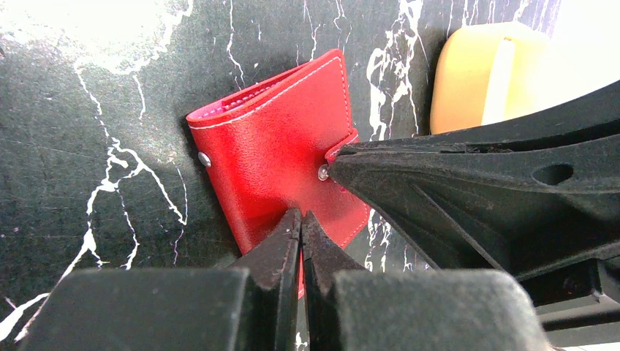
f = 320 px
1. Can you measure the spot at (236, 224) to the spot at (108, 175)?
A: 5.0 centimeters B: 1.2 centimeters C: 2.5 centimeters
A
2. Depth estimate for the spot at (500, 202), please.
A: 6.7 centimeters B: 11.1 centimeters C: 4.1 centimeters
B
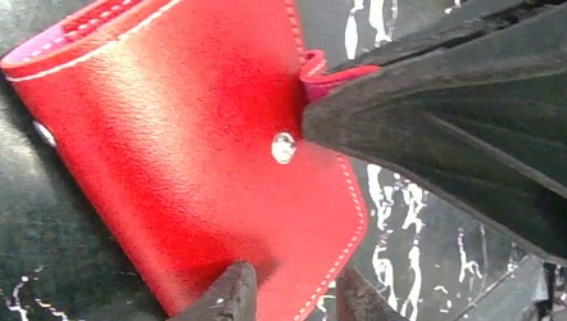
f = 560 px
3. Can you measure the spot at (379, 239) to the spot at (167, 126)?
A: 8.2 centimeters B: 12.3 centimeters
B
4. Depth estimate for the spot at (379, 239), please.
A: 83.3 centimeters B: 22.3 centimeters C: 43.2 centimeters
B
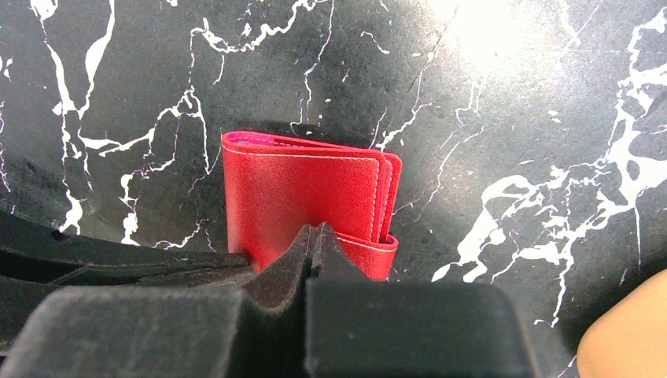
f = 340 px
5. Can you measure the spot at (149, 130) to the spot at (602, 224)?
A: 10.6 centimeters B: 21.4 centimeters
B
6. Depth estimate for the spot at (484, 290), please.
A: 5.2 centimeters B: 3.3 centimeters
B
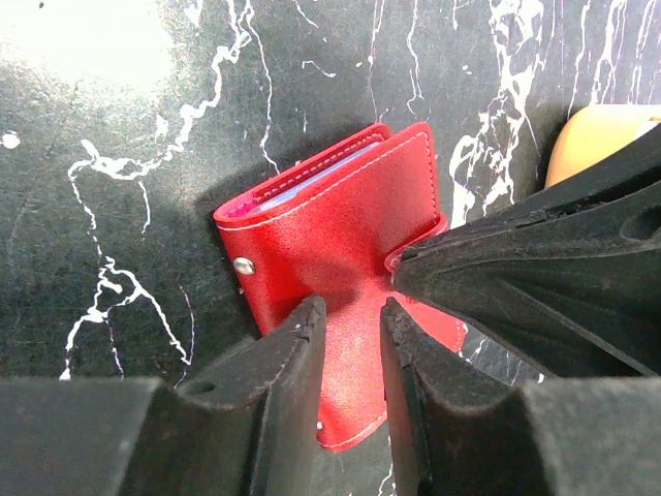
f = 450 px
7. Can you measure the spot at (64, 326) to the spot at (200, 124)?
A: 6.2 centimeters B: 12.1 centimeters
A
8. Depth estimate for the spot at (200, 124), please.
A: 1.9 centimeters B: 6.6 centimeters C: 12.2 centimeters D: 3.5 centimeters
C
